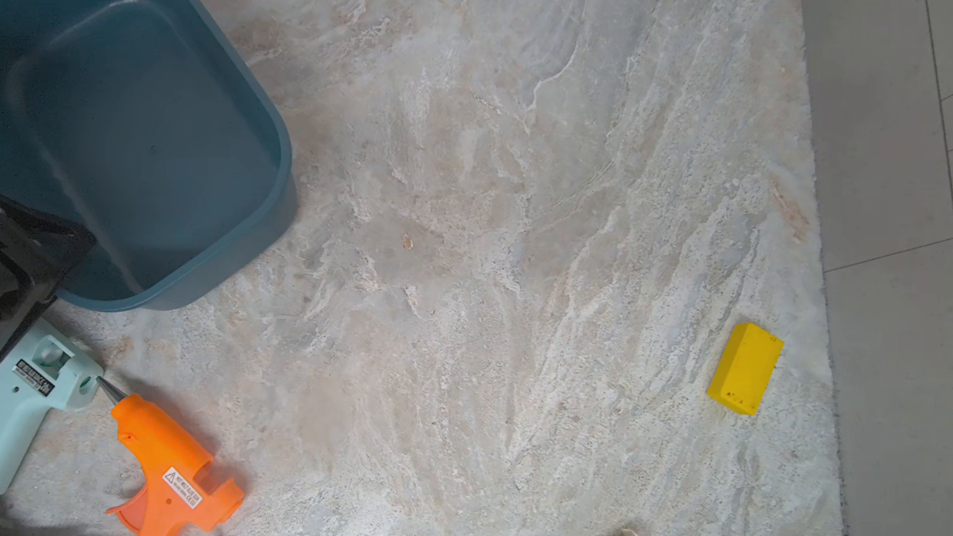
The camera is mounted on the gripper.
Query: Which horizontal direction does the small yellow block located at (753, 348) take toward the orange gun in this image, right or left?
Result: left
Query: With the orange gun as the fixed target, is the small yellow block located at (753, 348) moved down or up in the image?
Result: down
